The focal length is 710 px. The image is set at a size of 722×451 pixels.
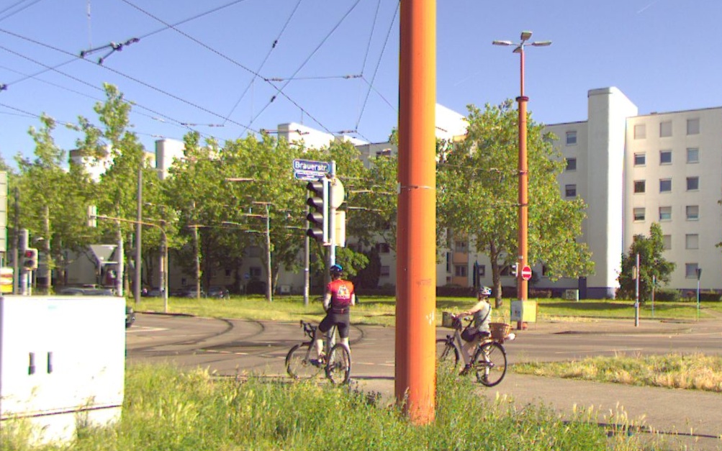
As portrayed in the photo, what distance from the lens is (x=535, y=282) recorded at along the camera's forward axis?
250 feet

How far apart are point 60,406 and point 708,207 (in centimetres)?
6976

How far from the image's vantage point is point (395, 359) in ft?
24.8

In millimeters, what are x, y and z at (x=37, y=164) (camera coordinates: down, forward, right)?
(-4016, 54299, -22608)

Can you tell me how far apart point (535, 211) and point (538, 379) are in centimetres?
4222

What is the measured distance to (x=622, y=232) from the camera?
233ft

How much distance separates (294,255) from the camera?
77.9m

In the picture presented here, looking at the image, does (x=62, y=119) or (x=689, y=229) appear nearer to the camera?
(x=62, y=119)

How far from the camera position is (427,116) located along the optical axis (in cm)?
787

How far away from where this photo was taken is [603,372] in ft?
39.7

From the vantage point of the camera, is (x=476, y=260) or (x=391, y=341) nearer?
(x=391, y=341)

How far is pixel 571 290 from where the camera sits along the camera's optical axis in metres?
64.6

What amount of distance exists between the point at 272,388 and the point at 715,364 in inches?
325

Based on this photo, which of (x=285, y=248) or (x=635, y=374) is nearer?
(x=635, y=374)

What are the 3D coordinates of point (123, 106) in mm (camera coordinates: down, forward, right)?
(-7208, 48810, -15018)

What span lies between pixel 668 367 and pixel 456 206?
39631 mm

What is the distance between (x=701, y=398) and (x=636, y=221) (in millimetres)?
65485

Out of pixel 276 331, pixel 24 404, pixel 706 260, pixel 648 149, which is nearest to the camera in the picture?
pixel 24 404

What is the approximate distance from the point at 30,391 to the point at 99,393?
25.6 inches

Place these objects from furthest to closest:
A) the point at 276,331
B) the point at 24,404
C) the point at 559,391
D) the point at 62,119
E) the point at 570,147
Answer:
the point at 570,147, the point at 62,119, the point at 276,331, the point at 559,391, the point at 24,404

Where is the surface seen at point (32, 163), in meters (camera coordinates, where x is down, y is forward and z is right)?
(-3.94, 52.77, -22.34)

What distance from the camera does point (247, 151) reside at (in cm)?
5662

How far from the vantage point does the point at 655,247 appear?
68.8 meters
